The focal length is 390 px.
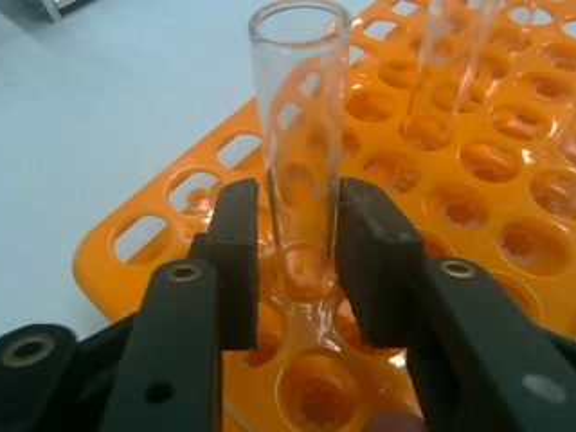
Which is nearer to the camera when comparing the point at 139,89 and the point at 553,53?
the point at 553,53

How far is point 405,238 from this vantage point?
2.86 inches

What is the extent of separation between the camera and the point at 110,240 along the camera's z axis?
0.386ft

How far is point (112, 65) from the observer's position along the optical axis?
250 mm

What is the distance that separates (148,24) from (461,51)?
0.25m

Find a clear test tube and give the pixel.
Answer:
(297, 135)

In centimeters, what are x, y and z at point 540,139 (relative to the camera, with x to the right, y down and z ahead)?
(8.3, -2.5, 13.2)

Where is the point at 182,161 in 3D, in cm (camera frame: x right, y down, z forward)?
(-3.6, -1.9, 13.3)

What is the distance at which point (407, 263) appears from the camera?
0.241 feet

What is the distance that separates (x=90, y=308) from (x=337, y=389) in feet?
0.37

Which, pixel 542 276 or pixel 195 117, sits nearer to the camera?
pixel 542 276

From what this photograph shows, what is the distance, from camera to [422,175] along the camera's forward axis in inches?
4.96

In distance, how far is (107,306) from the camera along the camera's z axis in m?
0.11

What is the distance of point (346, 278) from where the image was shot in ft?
0.29

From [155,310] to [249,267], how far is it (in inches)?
0.75

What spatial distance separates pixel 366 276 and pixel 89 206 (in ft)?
0.52

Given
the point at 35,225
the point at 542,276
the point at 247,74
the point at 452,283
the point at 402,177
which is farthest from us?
the point at 247,74

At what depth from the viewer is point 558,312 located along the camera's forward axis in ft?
0.32
